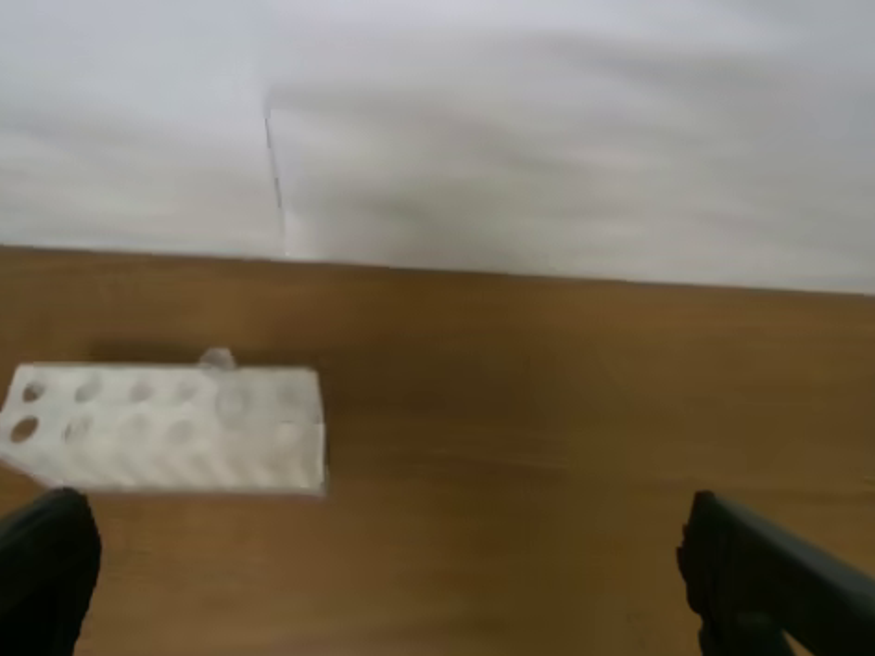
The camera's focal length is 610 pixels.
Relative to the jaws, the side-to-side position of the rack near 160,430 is 13.7 cm to the left.
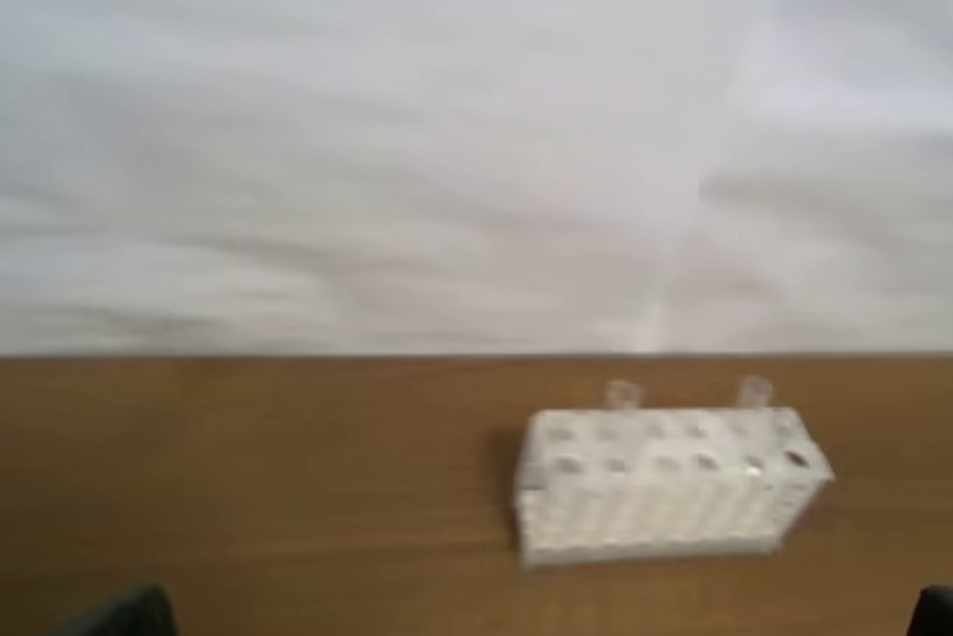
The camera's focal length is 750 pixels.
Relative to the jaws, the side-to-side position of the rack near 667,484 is 5.9 cm to the right.
